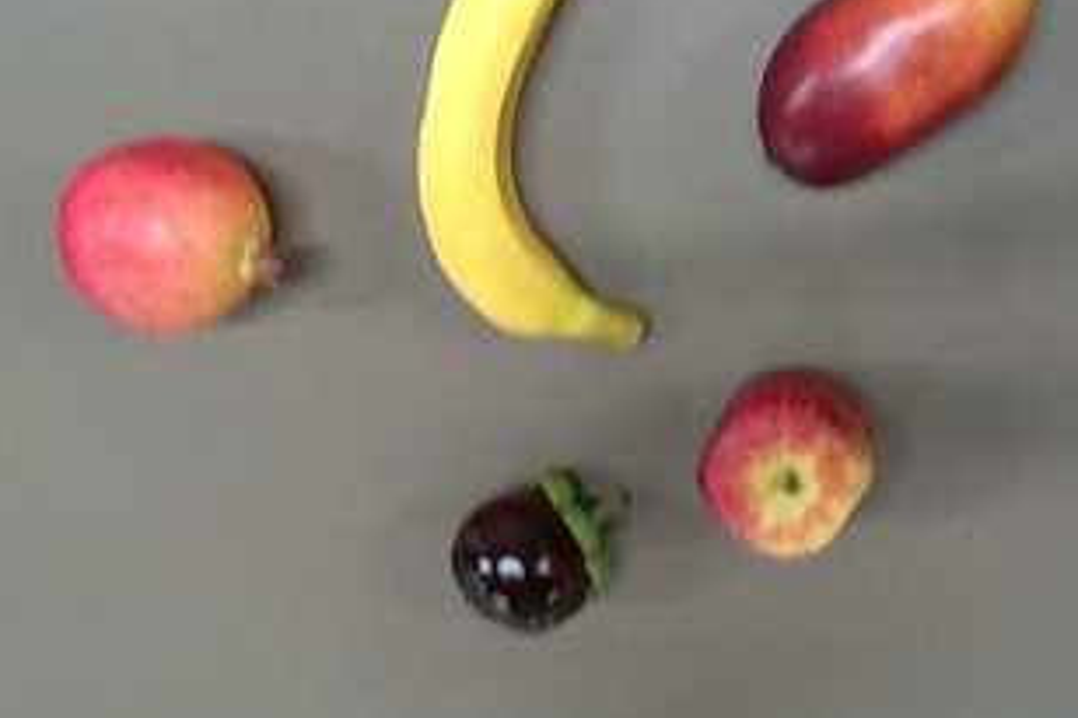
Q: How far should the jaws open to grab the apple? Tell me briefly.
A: Approximately 65 mm.
